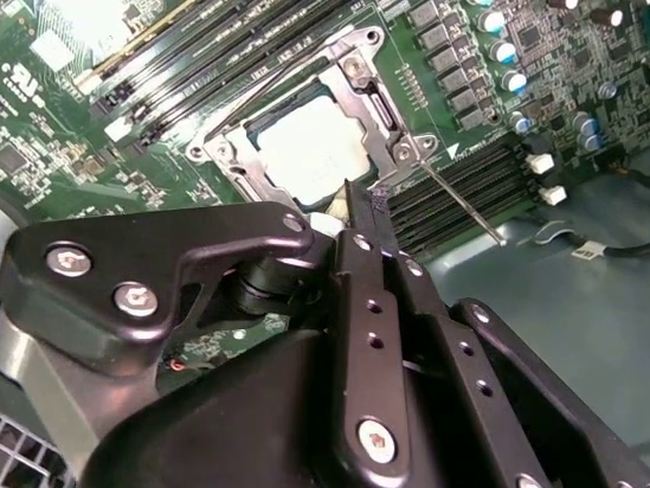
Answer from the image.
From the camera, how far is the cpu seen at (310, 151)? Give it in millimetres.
212 millimetres
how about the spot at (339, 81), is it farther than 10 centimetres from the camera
yes
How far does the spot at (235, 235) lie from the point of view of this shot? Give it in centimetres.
9.7 centimetres
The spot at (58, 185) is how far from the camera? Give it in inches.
8.8 inches
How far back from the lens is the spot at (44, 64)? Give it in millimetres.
193 millimetres
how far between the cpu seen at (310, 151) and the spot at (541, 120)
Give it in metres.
0.110 metres
